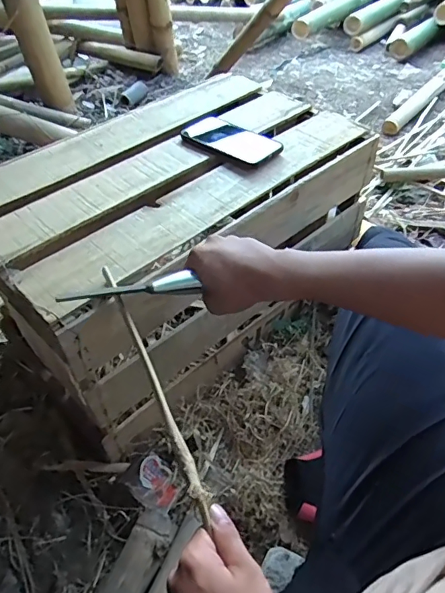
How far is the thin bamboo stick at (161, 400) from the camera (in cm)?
46.0
